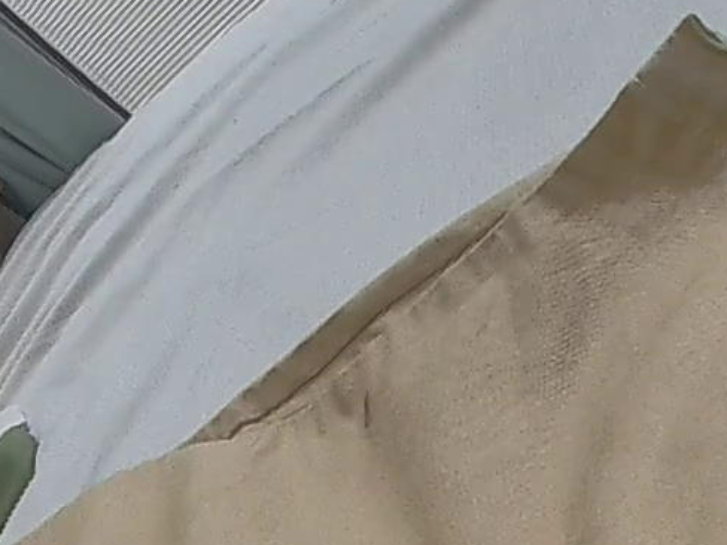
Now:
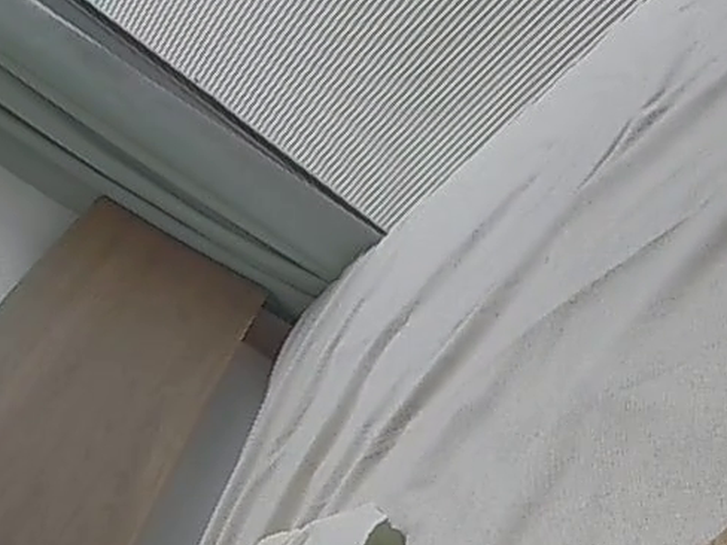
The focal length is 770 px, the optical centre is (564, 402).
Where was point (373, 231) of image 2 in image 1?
[119, 117]
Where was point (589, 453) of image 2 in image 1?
[200, 332]
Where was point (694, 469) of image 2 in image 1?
[286, 344]
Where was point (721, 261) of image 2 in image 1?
[386, 99]
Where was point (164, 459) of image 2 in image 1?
out of view
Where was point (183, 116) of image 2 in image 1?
out of view
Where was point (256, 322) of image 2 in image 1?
out of view
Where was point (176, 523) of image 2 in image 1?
out of view
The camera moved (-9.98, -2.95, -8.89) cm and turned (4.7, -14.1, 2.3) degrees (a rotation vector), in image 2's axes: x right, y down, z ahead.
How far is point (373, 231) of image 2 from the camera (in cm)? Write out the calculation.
In image 1: (119, 117)
Lens distortion: too large to triangulate
Depth ~ 141.2 cm
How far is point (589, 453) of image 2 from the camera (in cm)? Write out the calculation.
In image 1: (200, 332)
Lens distortion: too large to triangulate
Depth ~ 47.0 cm
